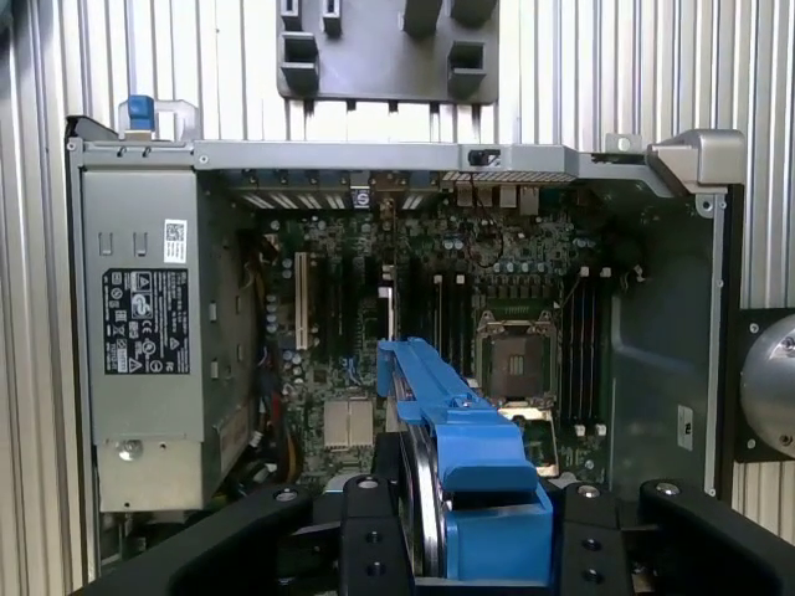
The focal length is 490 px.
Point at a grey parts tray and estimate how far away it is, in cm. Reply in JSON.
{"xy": [385, 50], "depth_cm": 45.4}
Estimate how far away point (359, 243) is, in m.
0.45
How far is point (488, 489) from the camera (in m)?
0.11
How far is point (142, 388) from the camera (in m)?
0.30
